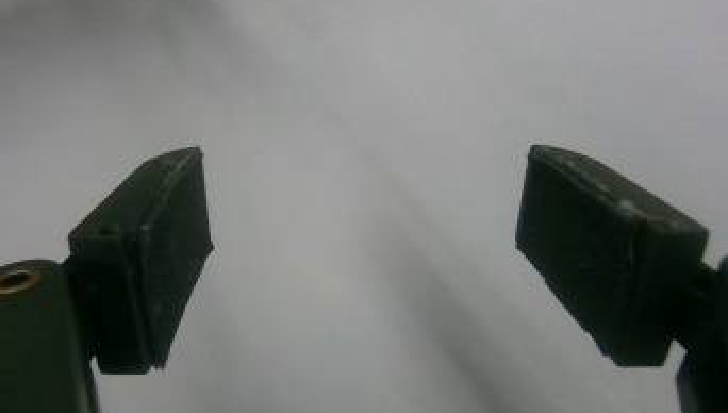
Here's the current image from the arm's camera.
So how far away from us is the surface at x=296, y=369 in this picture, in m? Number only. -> 0.153
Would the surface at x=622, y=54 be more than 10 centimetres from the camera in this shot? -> Yes
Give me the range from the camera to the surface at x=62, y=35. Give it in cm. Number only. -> 26.4
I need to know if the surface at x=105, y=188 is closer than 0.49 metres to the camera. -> Yes
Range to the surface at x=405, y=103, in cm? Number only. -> 19.7
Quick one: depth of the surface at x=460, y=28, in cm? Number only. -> 21.2
